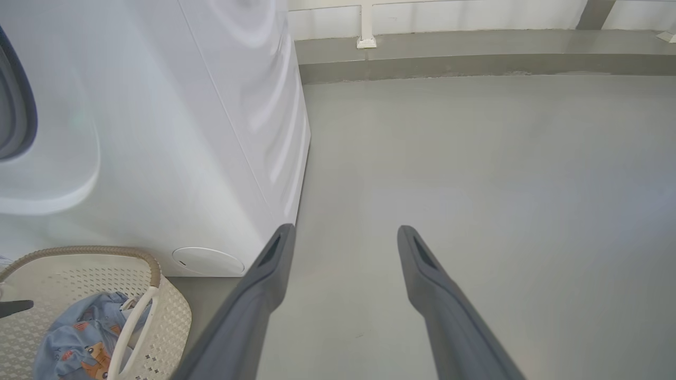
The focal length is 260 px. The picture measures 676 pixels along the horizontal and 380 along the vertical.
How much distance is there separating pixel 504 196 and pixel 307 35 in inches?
34.10

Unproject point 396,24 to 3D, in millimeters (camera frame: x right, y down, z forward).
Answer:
(216, -629, 960)

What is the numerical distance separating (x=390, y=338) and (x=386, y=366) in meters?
0.035

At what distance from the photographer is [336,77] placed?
88.3 centimetres

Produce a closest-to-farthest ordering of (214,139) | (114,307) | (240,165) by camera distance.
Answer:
(214,139) < (240,165) < (114,307)

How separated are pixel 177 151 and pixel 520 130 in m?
0.760

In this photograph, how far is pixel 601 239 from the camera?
1.431 ft

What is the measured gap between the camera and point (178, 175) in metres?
0.253

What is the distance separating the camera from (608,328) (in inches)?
13.57

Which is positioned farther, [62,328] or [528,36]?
[528,36]

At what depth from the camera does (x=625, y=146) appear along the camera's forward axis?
22.84 inches

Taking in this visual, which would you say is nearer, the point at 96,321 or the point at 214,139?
the point at 214,139

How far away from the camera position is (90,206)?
29.6 centimetres

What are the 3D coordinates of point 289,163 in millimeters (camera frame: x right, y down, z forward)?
(-92, -50, 483)

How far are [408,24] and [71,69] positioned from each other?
1.048 m

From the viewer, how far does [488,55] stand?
0.819 meters

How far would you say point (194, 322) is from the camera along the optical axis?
0.412m

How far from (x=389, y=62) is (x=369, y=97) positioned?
137 mm

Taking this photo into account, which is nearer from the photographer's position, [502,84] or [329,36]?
[502,84]

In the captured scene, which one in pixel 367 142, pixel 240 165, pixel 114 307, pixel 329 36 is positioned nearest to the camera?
pixel 240 165

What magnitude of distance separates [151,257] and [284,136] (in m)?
0.271

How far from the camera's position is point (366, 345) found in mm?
368

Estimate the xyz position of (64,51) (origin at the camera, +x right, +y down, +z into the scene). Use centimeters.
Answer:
(-18.8, -9.6, 16.3)
